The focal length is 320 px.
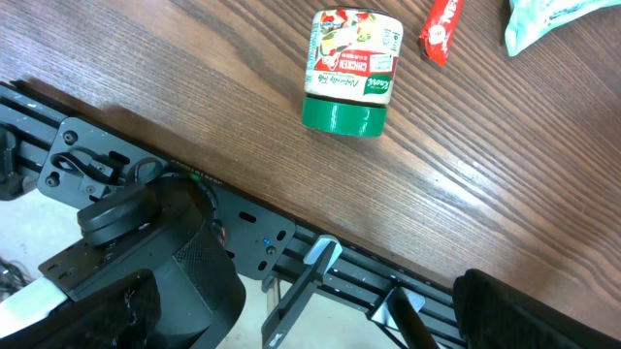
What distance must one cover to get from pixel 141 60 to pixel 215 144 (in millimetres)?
88

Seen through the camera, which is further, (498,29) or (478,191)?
(478,191)

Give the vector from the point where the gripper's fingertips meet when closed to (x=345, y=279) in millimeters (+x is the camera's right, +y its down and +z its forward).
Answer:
(36, 74, 227)

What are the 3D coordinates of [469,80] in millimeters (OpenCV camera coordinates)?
(148, -89, 296)

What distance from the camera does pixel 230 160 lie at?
28.5 centimetres

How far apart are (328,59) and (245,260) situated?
0.593ft

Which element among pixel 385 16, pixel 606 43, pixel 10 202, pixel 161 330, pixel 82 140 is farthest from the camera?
pixel 606 43

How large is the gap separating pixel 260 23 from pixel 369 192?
0.598 feet

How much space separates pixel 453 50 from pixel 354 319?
30.0cm

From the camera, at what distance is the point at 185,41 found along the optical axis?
250mm

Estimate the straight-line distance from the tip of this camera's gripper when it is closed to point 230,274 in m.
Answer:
0.07

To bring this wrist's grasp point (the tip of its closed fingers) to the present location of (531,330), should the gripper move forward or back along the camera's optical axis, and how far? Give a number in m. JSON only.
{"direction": "back", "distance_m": 0.028}

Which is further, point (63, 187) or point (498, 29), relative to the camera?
point (498, 29)

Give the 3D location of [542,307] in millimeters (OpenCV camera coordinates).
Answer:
(50, 29, 68)

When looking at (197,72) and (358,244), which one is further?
(358,244)

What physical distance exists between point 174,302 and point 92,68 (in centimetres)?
21.3

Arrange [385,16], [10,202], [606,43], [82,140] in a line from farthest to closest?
[606,43]
[10,202]
[82,140]
[385,16]

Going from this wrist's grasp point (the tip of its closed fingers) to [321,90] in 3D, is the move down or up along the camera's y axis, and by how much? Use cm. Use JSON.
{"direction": "up", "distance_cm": 9.3}

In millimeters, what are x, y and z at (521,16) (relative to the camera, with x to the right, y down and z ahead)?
(181, -137, 269)

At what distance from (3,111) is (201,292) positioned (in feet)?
0.72

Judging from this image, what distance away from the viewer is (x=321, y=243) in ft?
0.99

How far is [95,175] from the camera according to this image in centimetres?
24.2

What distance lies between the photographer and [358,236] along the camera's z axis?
0.33 meters

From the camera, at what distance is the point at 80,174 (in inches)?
9.47

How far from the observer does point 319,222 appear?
12.52 inches

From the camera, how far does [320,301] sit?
1.131 ft

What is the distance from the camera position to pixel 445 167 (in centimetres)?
32.0
